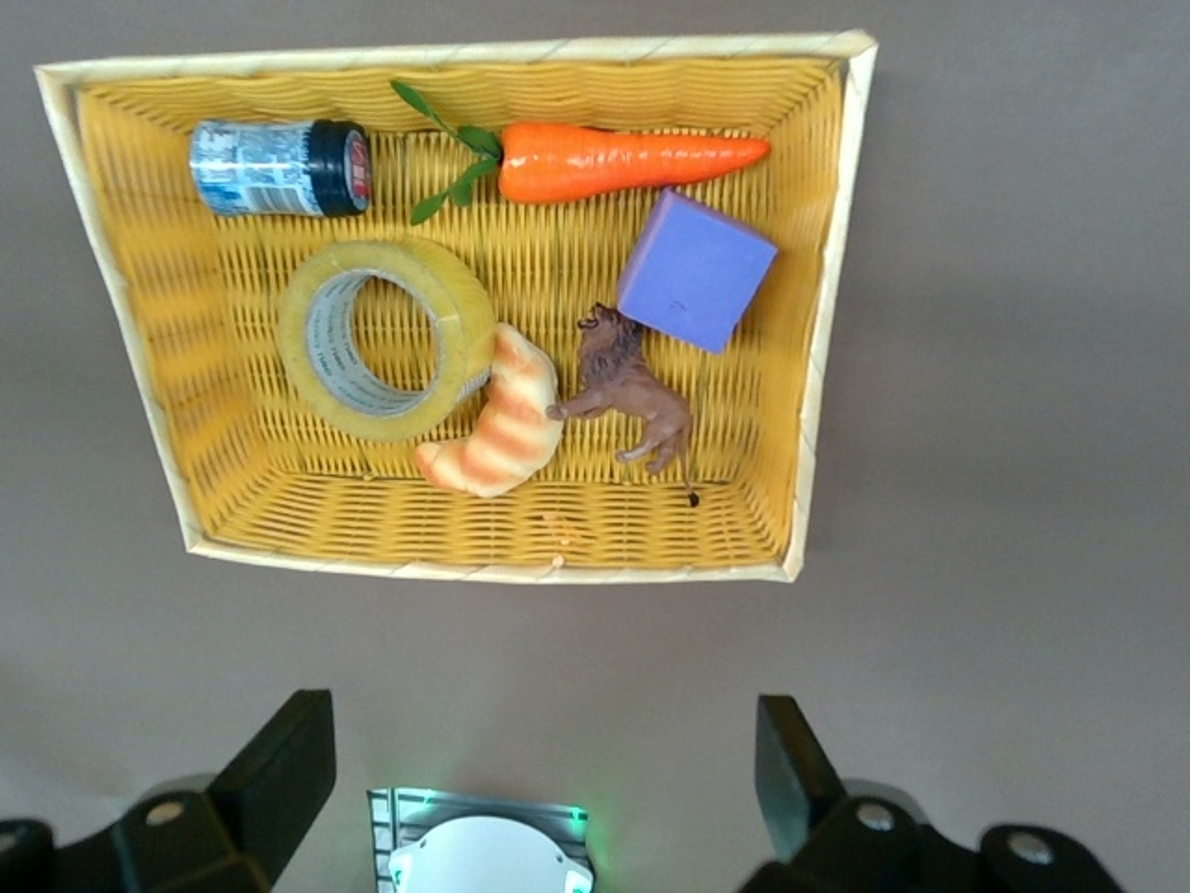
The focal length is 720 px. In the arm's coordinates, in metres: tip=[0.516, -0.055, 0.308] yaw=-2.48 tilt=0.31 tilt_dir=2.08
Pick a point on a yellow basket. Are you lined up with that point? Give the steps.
Yellow basket: pixel (463, 51)
Where the gripper would land: (598, 357)
Error right in the picture ≈ -0.058 m
Error up in the picture ≈ 0.154 m
Picture right, in the arm's axes = (cos(yaw), sin(yaw)) = (cos(-2.48), sin(-2.48)) = (-0.789, -0.614)
Picture up, in the arm's axes = (-sin(yaw), cos(yaw)) = (0.614, -0.789)
Move = error right · picture right + error up · picture up = -0.058 · (-0.789, -0.614) + 0.154 · (0.614, -0.789) = (0.140, -0.086) m
Goal = tip + move = (0.516, -0.055) + (0.140, -0.086) = (0.656, -0.141) m
Distance to move = √(0.140² + (-0.086)²) = 0.164 m
Lined up (within 0.02 m)? 0.164 ≥ 0.02, so no
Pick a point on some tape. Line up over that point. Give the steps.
Tape: pixel (383, 337)
Where the gripper would land: (598, 357)
Error right in the picture ≈ -0.136 m
Error up in the picture ≈ 0.003 m
Picture right, in the arm's axes = (cos(yaw), sin(yaw)) = (cos(-2.48), sin(-2.48)) = (-0.789, -0.614)
Picture up, in the arm's axes = (-sin(yaw), cos(yaw)) = (0.614, -0.789)
Move = error right · picture right + error up · picture up = -0.136 · (-0.789, -0.614) + 0.003 · (0.614, -0.789) = (0.109, 0.081) m
Goal = tip + move = (0.516, -0.055) + (0.109, 0.081) = (0.625, 0.026) m
Distance to move = √(0.109² + 0.081²) = 0.136 m
Lined up to begin with (within 0.02 m)? 0.136 ≥ 0.02, so no
